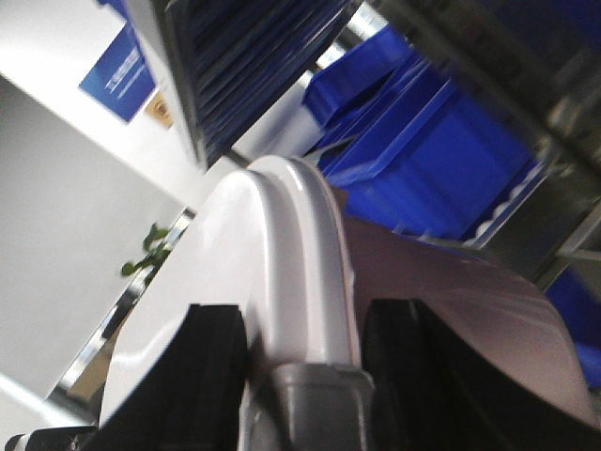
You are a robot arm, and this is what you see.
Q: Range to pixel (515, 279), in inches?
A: 8.8 in
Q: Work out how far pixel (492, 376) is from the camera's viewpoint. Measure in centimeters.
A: 8.0 cm
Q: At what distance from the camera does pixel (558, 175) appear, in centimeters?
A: 60.6 cm
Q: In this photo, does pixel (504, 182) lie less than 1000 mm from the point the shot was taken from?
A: yes
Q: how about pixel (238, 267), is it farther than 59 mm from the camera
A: yes
